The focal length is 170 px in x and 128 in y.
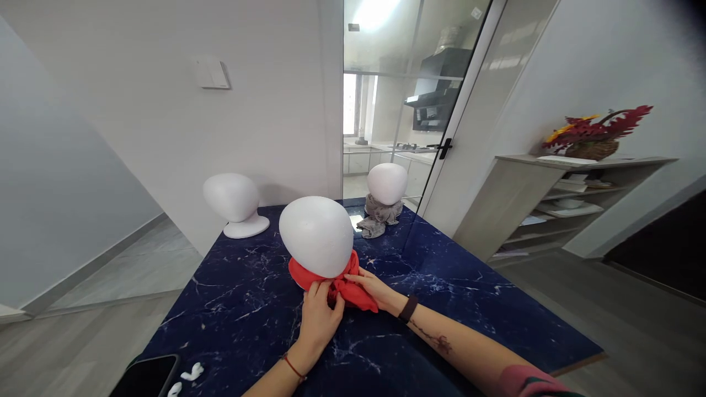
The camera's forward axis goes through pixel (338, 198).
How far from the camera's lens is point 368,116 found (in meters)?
3.027

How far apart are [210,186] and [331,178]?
0.490 metres

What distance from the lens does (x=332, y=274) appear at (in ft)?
1.115

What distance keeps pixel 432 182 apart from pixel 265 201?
1.221 m

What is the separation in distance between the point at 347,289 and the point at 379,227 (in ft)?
1.127

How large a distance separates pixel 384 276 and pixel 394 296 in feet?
0.394

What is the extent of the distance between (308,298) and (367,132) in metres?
3.308

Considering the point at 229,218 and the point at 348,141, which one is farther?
the point at 348,141

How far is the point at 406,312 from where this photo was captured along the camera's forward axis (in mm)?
324

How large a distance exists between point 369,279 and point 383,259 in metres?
0.165

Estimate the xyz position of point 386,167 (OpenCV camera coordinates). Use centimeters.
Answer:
(18.7, -16.2, 66.9)

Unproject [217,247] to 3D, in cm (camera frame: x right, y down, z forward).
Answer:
(-41.4, 21.9, 58.4)

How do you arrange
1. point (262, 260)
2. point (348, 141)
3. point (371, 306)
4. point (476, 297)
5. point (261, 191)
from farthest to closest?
point (348, 141) > point (261, 191) > point (262, 260) > point (476, 297) > point (371, 306)

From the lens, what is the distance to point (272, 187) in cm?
77.3

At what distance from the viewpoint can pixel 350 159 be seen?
3.206 m

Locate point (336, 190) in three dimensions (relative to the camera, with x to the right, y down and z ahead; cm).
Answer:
(-1.3, -6.1, 89.7)

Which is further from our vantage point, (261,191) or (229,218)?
(261,191)

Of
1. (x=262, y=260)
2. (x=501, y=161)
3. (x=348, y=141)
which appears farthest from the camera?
(x=348, y=141)

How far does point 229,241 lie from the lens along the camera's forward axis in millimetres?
606

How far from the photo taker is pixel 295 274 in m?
0.400

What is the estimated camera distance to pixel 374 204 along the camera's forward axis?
0.707 metres

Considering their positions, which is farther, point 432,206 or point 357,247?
point 432,206

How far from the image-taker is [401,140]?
2647 millimetres
